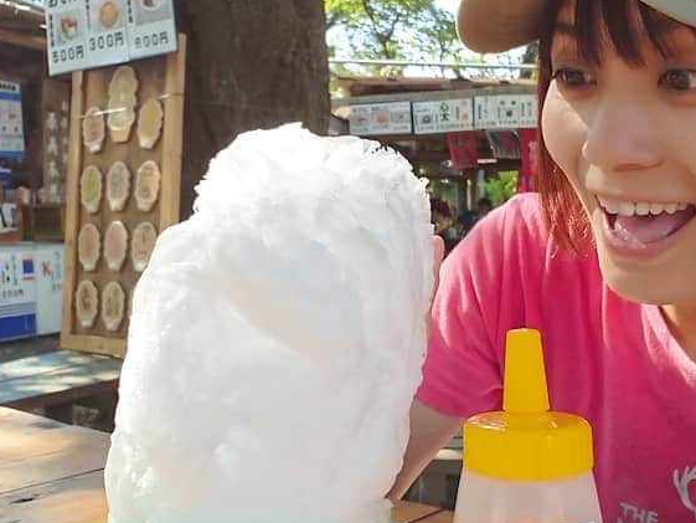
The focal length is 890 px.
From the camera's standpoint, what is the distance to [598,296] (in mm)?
1386

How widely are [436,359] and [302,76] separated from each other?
2226mm

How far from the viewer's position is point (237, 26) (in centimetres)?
342

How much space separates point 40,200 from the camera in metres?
8.57

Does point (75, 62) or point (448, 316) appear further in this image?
point (75, 62)

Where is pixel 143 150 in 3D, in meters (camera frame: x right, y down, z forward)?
(-0.88, -0.48, 3.86)

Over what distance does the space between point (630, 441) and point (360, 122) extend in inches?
376

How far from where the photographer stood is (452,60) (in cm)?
1834

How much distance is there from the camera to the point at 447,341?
1.43 meters

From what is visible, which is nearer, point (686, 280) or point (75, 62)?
point (686, 280)

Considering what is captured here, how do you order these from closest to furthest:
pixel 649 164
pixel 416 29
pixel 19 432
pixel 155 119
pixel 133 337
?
pixel 133 337 → pixel 649 164 → pixel 19 432 → pixel 155 119 → pixel 416 29

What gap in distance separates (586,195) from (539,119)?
0.20 meters

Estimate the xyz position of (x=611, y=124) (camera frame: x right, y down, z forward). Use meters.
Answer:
(0.29, -0.15, 0.98)

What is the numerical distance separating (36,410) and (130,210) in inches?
38.6

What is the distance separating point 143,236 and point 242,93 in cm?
84

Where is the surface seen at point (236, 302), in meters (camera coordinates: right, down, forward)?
(-0.07, 0.03, 0.60)

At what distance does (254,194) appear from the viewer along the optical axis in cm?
62

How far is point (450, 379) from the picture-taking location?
139 cm

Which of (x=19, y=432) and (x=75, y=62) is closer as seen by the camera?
(x=19, y=432)

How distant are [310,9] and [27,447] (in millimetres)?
2286

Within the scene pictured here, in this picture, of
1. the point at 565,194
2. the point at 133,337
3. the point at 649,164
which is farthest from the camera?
the point at 565,194

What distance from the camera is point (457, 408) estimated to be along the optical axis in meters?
1.36

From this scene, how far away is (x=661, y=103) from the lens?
97 centimetres
